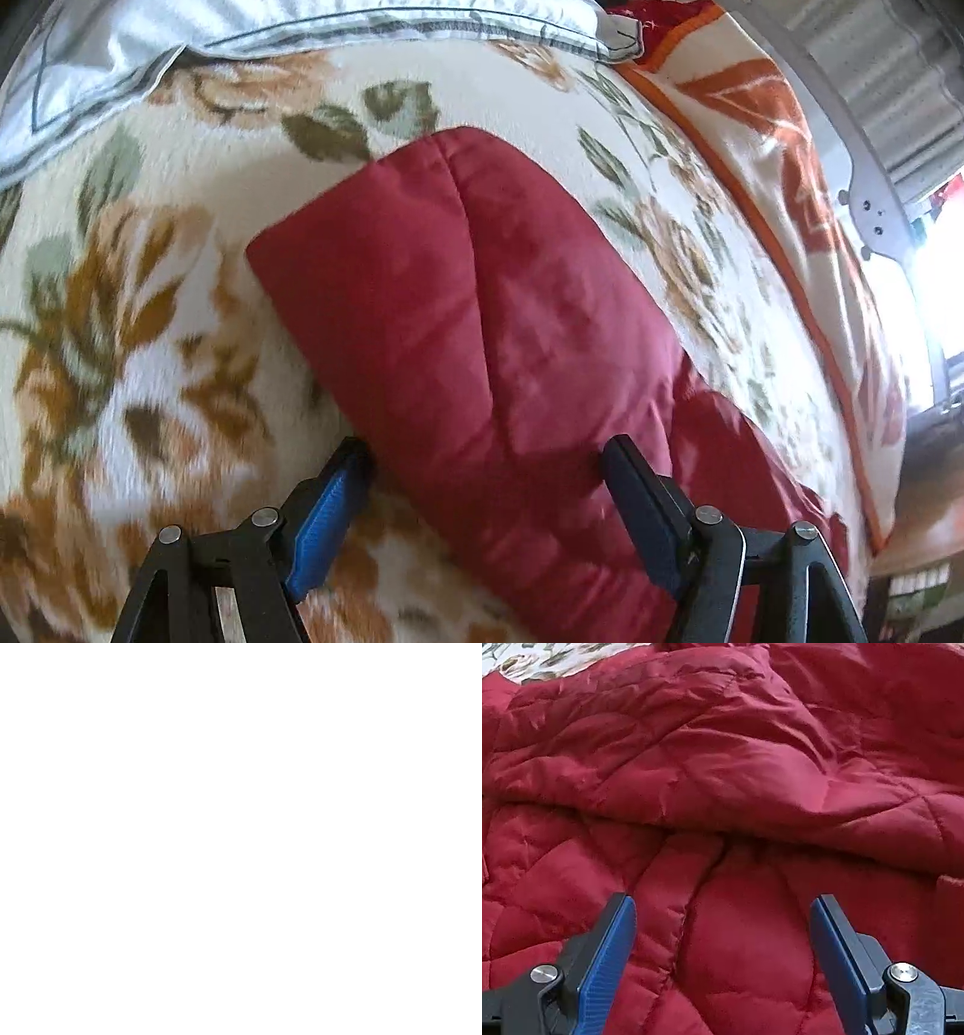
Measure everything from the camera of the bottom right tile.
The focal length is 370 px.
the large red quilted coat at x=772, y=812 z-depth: 17.1 cm
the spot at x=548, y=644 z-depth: 52.3 cm
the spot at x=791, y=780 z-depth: 17.5 cm
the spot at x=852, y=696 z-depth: 20.9 cm
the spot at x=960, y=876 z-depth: 14.5 cm
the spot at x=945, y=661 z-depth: 18.2 cm
